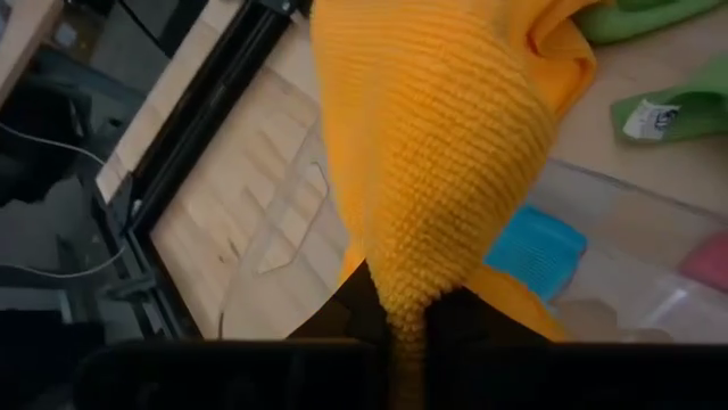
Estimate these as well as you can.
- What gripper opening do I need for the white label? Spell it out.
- Two centimetres.
